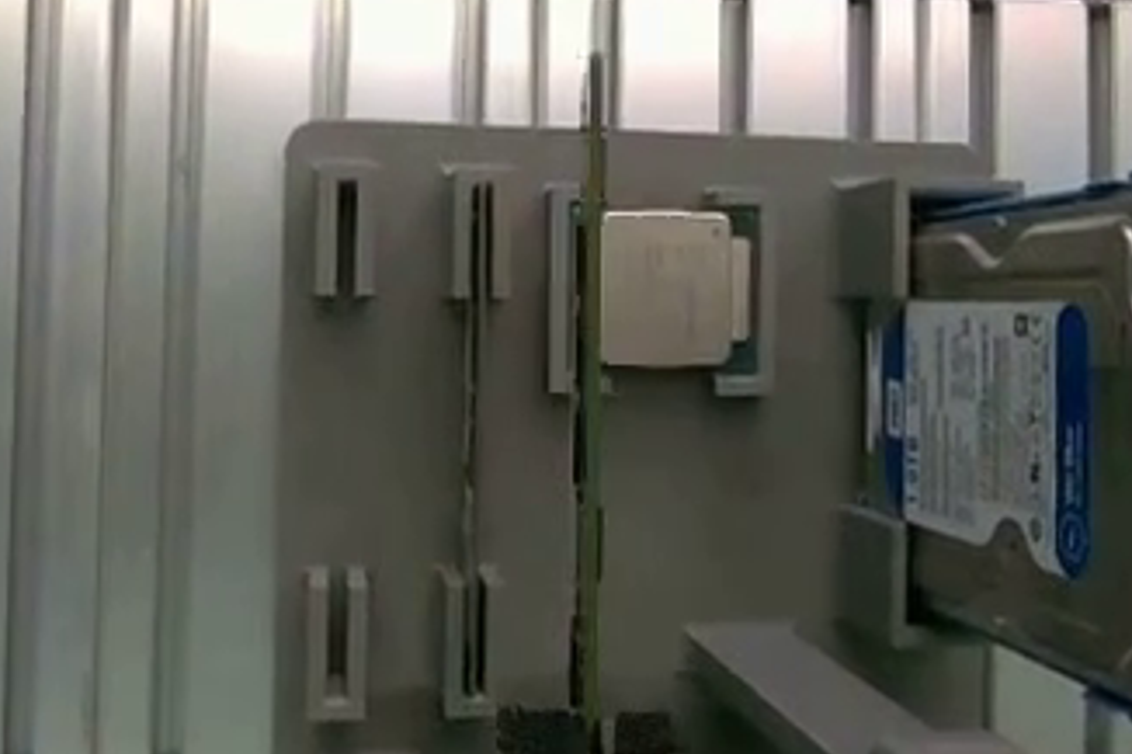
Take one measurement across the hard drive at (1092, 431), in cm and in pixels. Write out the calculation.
Real span: about 10.3 cm
Edge pixels: (1092, 196), (1092, 686)
Apparent span = 686 - 196 = 490 px
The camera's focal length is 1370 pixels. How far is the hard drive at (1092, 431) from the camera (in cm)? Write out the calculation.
Depth = focal length * real span / apparent span = 1370 * 10.3 / 490 = 28.8 cm
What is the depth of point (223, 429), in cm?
37.9
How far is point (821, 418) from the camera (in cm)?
40.0
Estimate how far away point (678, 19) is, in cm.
40.8
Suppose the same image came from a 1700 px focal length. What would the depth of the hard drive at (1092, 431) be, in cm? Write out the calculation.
Depth = focal length * real span / apparent span = 1700 * 10.3 / 490 = 35.7 cm
